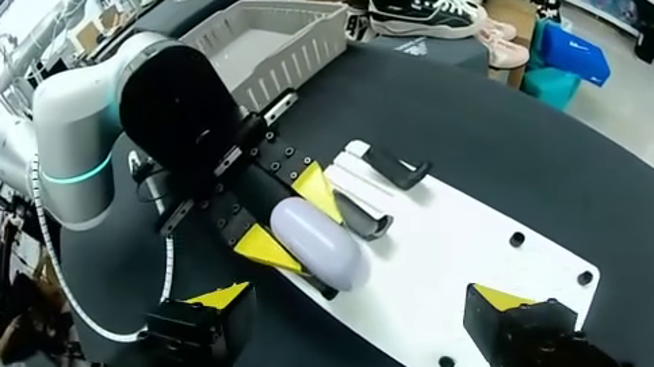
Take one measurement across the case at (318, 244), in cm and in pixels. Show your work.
Physical size ≈ 2.3 cm
Opposite edges: (300, 263), (338, 225)
Size in pixels = √((338 - 300)² + (263 - 225)²) = 54 px
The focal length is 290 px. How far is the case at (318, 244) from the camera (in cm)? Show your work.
Distance = focal length × physical size / size in pixels = 290 × 2.3 / 54 = 12.4 cm
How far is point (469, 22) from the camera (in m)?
0.573
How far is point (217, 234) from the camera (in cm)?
29.1
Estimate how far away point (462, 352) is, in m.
0.188
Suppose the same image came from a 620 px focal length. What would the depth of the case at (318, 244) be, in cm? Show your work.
Distance = focal length × physical size / size in pixels = 620 × 2.3 / 54 = 26.4 cm
